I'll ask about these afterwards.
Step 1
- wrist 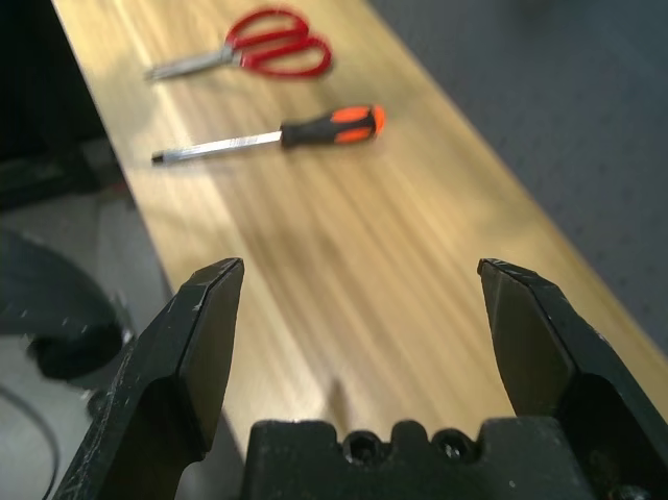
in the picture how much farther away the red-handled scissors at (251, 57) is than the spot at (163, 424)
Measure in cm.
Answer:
28.4 cm
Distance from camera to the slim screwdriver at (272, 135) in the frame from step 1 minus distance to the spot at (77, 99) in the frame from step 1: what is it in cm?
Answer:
-55.5 cm
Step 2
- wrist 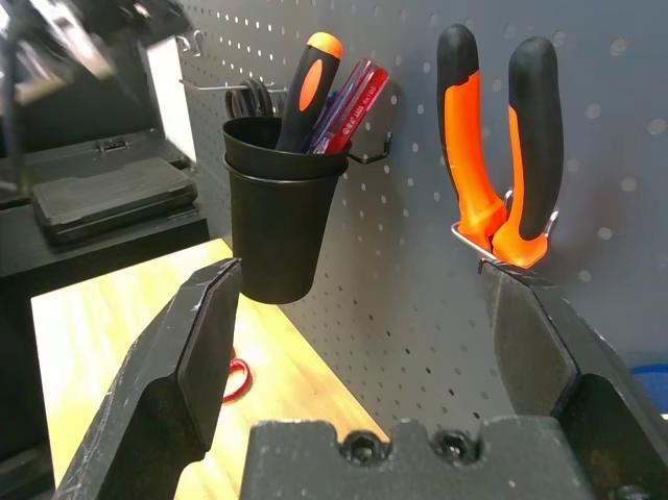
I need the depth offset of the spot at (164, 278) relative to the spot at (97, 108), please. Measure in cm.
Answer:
-63.9 cm
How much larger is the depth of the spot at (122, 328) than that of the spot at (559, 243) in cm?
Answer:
33.5 cm
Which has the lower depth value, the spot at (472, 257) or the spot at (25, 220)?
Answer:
the spot at (472, 257)
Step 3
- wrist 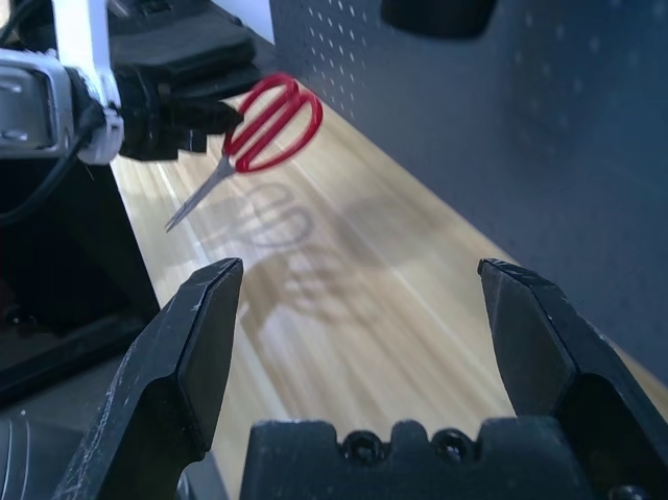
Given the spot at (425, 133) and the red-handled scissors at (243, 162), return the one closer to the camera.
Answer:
the red-handled scissors at (243, 162)
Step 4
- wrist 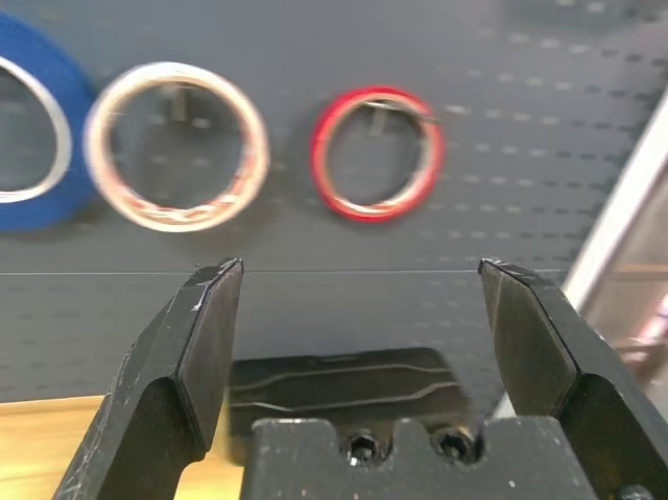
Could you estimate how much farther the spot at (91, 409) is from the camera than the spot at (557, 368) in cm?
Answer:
23.8 cm
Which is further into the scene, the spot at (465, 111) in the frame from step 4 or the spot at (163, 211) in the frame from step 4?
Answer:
the spot at (465, 111) in the frame from step 4
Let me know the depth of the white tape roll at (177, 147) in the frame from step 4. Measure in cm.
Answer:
24.7 cm
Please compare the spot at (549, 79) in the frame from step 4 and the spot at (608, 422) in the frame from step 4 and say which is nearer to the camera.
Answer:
the spot at (608, 422) in the frame from step 4
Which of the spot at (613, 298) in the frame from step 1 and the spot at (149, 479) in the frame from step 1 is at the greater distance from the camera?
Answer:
the spot at (613, 298) in the frame from step 1
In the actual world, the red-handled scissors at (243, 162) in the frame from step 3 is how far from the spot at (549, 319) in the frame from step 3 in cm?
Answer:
27.7 cm
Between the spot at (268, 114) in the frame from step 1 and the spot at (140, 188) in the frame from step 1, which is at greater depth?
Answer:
the spot at (268, 114) in the frame from step 1
